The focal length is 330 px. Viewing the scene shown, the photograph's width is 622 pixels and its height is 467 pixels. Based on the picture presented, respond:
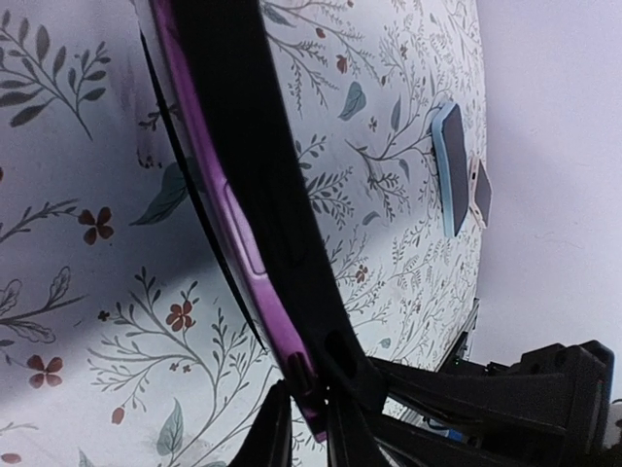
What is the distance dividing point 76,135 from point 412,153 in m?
0.246

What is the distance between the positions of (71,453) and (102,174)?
10.8cm

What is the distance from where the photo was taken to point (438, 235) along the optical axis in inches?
13.75

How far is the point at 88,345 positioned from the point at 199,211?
6.6 centimetres

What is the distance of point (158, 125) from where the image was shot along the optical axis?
0.105 meters

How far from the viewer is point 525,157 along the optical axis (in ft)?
1.685

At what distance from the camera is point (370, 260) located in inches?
9.14

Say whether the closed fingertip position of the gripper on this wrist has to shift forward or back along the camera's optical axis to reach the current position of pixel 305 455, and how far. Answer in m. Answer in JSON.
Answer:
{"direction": "back", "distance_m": 0.033}

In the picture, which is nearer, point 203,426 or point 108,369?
point 108,369

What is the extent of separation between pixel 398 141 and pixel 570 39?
513 mm

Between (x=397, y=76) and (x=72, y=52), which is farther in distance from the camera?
(x=397, y=76)

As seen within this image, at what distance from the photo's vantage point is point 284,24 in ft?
0.463

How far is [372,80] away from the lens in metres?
0.206

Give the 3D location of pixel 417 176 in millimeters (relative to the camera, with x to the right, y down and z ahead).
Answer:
(96, -46, 280)

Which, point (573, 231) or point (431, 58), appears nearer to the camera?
point (431, 58)

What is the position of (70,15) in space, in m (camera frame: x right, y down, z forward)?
(-0.076, -0.068, 0.071)

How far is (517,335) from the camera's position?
2.073ft

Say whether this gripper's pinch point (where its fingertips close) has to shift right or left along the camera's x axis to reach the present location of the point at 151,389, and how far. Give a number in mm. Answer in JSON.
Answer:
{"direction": "left", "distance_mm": 64}

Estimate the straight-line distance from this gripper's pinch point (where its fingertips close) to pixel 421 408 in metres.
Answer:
0.038

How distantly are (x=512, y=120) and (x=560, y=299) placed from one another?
378 millimetres

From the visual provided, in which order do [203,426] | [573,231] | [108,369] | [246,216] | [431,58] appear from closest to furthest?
[246,216] < [108,369] < [203,426] < [431,58] < [573,231]

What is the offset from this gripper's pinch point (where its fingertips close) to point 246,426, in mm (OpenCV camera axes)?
(-34, 56, 64)

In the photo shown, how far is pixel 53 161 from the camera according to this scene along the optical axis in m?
0.079

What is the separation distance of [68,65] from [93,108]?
0.017 metres

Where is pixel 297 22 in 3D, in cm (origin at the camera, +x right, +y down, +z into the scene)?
(-0.5, -10.5, 14.8)

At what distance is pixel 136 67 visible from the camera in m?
0.094

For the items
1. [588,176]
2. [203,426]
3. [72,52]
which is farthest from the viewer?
[588,176]
